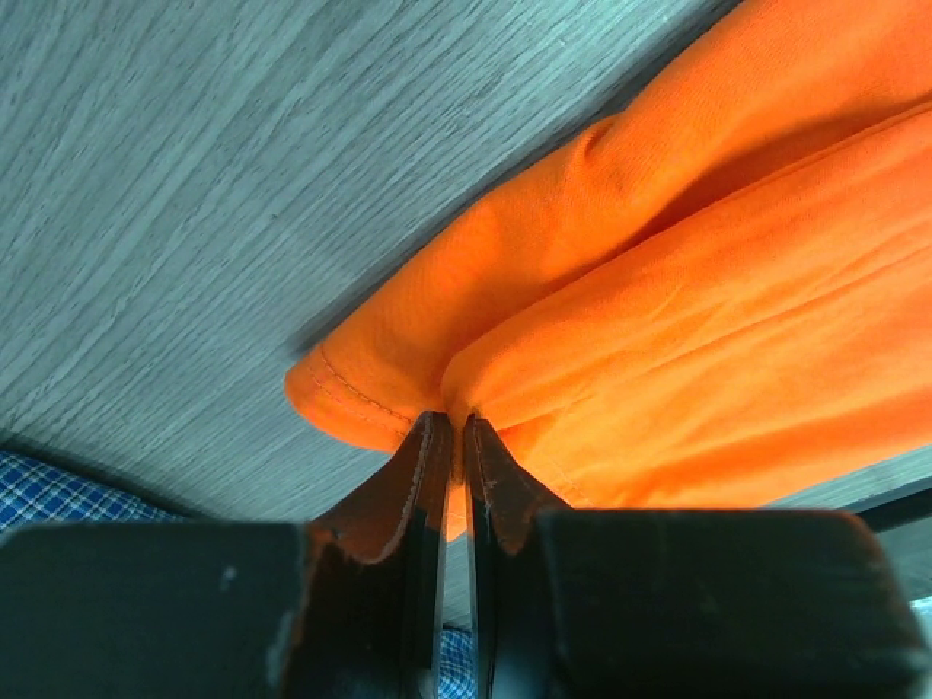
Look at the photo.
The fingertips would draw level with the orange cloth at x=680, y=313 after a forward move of 1.2 cm.
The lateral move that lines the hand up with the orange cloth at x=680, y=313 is 5.4 cm right.
